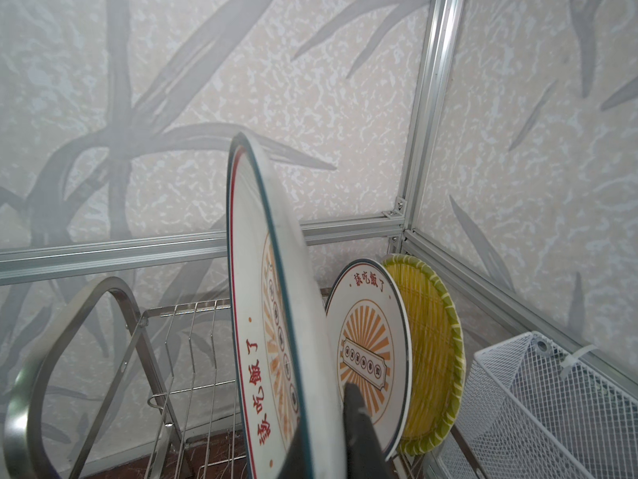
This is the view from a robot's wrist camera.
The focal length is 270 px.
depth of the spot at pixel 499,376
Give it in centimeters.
Somewhere near 29.6 cm.
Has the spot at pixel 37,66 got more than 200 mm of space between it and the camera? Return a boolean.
true
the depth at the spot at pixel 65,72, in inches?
That's 11.7 in.
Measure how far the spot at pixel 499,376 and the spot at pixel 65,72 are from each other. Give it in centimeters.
Around 56.5 cm, point to point.
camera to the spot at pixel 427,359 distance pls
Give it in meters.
Approximately 0.249 m.
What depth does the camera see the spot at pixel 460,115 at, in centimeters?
The camera is 38.5 cm from the spot at pixel 460,115.
